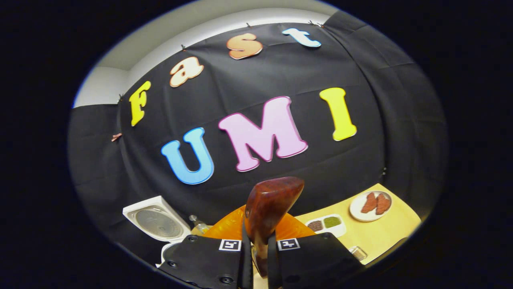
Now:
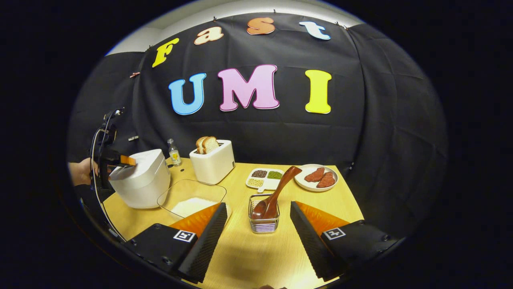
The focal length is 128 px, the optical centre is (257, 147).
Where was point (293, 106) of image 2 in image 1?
[320, 140]
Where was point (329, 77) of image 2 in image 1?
[343, 92]
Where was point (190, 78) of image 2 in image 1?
[185, 138]
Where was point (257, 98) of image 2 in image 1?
[280, 146]
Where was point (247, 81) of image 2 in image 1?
[260, 127]
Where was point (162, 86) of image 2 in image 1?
[154, 151]
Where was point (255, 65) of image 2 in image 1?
[263, 101]
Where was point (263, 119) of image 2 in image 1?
[293, 166]
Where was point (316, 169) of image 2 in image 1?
[366, 196]
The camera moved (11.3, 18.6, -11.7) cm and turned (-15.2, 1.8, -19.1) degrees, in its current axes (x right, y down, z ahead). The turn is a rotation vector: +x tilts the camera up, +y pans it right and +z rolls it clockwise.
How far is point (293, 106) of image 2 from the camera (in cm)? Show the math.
Match in image 1: (320, 140)
Lens distortion: too large to triangulate
Estimated depth ≈ 69.1 cm
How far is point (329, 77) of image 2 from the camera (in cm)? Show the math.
Match in image 1: (343, 92)
Lens distortion: too large to triangulate
Estimated depth ≈ 58.8 cm
